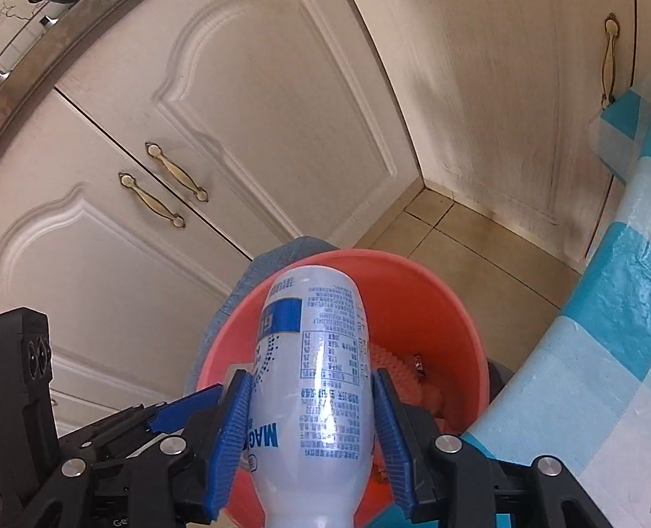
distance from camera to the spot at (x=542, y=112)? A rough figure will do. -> 372 millimeters
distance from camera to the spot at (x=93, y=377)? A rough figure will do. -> 495 millimeters
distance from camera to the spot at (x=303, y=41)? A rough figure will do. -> 448 millimeters
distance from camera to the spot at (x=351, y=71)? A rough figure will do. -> 527 millimeters
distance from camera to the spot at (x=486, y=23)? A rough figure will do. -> 321 millimeters
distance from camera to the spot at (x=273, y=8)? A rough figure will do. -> 390 millimeters
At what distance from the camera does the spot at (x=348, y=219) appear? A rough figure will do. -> 717 millimeters
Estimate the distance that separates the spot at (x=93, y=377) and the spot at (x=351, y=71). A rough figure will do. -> 700 millimeters
